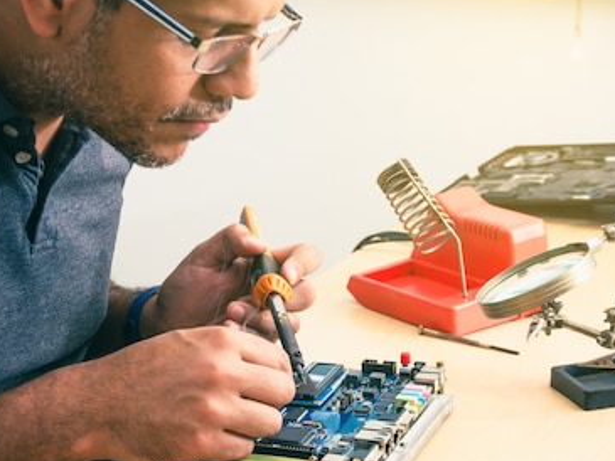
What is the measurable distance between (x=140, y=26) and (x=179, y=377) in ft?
1.11

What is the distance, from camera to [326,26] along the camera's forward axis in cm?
277

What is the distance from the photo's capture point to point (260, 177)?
293 cm

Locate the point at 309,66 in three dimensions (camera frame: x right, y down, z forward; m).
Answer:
(0.00, -0.35, 2.80)

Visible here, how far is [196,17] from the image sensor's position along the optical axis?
1.23m

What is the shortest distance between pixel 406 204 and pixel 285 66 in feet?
3.90

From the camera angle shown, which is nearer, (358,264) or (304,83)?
(358,264)

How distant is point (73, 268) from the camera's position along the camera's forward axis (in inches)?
57.4

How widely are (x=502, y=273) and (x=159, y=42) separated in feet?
1.59

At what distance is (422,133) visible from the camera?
8.85 ft

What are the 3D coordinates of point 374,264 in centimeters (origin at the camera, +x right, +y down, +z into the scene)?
(10, 5, 185)

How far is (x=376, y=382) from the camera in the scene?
131 centimetres

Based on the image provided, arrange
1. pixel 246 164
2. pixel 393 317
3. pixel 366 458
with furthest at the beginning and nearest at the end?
pixel 246 164
pixel 393 317
pixel 366 458

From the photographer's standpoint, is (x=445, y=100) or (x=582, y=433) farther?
(x=445, y=100)

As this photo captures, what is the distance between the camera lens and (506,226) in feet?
5.27

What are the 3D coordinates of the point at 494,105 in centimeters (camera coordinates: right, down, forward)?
(37, -25, 261)

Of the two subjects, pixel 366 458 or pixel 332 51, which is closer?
pixel 366 458

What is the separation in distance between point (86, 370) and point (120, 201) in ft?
1.47

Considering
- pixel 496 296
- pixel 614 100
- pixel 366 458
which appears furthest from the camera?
pixel 614 100

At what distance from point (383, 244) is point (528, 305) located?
24.8 inches

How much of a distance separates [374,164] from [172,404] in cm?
168

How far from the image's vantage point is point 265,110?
2.89m

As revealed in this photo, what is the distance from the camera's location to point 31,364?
1.41 metres
